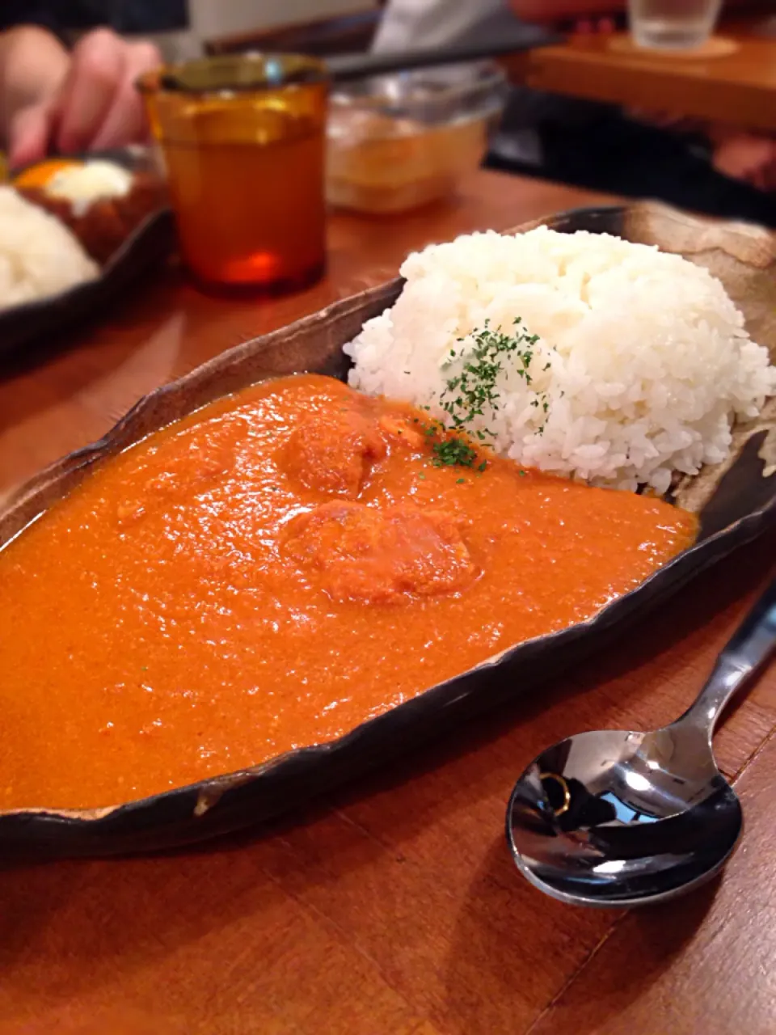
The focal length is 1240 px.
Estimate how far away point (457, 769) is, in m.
0.301
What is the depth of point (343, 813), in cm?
29.6
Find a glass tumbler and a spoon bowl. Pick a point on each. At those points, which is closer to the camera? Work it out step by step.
Glass tumbler: at (246, 166), depth ~ 43.0 cm
Spoon bowl: at (621, 820), depth ~ 28.6 cm
Depths: 28.6 < 43.0
Closer: spoon bowl
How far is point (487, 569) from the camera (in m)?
0.315
